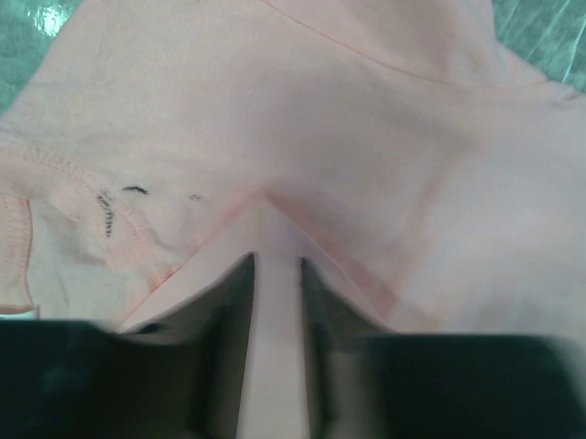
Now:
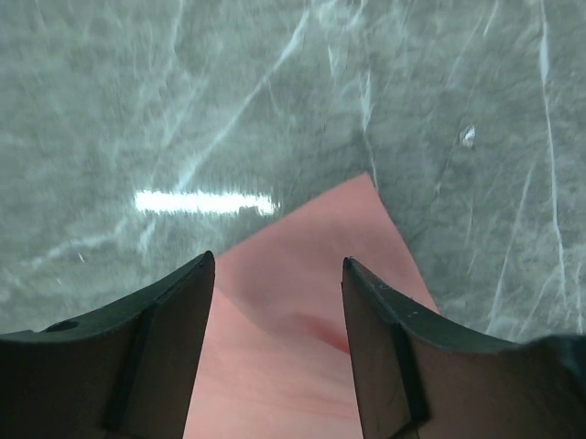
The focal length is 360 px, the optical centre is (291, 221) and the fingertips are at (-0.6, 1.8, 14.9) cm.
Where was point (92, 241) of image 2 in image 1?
out of view
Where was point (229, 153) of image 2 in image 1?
out of view
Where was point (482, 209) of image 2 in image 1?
[530, 1]
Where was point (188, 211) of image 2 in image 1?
out of view
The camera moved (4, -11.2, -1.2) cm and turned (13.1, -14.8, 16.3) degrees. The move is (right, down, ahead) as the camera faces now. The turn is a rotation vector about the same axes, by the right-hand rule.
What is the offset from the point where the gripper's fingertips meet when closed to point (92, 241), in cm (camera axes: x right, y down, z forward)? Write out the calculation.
Same point in image 1: out of view, so can't triangulate
Depth ≈ 20.4 cm
Right of the camera = (x − centre x) × depth / focal length = (92 − 291) × 20.4 / 360 = -11.3 cm
Down from the camera = (y − centre y) × depth / focal length = (241 − 221) × 20.4 / 360 = 1.1 cm
From the fingertips = (right, down, depth) − fingertips = (-11.3, 1.1, 20.4) − (-0.6, 1.8, 14.9) = (-10.7, -0.7, 5.5) cm
Would closing now pinch that exact spot? no
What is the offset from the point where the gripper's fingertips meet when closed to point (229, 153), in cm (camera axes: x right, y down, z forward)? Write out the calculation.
Same point in image 1: out of view, so can't triangulate
Depth ≈ 19.9 cm
Right of the camera = (x − centre x) × depth / focal length = (229 − 291) × 19.9 / 360 = -3.4 cm
Down from the camera = (y − centre y) × depth / focal length = (153 − 221) × 19.9 / 360 = -3.8 cm
From the fingertips = (right, down, depth) − fingertips = (-3.4, -3.8, 19.9) − (-0.6, 1.8, 14.9) = (-2.8, -5.6, 5.0) cm
Would closing now pinch that exact spot? no
